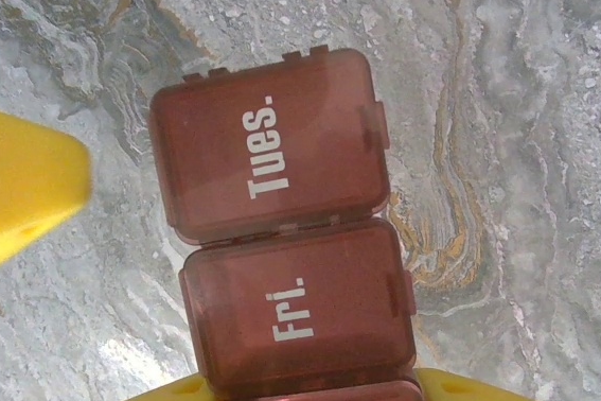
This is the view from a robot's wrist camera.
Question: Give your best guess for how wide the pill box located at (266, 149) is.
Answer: 28 mm

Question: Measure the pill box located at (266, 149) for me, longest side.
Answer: 41 mm

